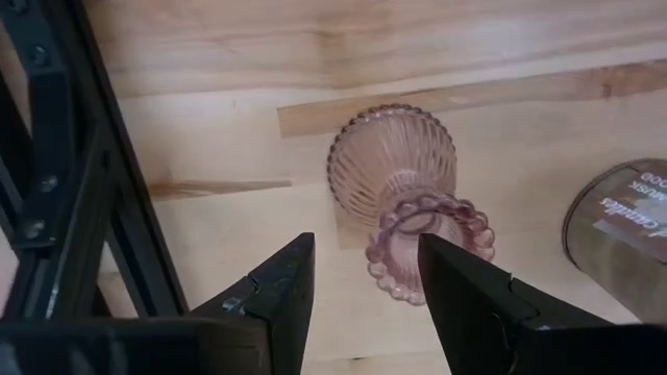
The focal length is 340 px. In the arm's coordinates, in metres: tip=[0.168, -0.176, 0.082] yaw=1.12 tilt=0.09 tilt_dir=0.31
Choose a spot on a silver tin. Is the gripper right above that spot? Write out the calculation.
Silver tin: pixel (625, 229)
Spot straight below the gripper: (348, 174)
Gap right in the image ~ 0.117 m
Gap up in the image ~ -0.011 m
Image right, in the arm's axes = (cos(yaw), sin(yaw)) = (cos(1.12), sin(1.12)) = (0.436, 0.900)
Image up, in the arm's axes = (-sin(yaw), cos(yaw)) = (-0.900, 0.436)
Move = gap right * image right + gap up * image up = 0.117 * (0.436, 0.900) + (-0.011) * (-0.900, 0.436) = (0.061, 0.101) m
New position = tip + move = (0.168, -0.176) + (0.061, 0.101) = (0.229, -0.075) m
Distance to move = sqrt(0.061**2 + 0.101**2) = 0.118 m
Lined up (within 0.02 m)? 0.118 >= 0.02, so no
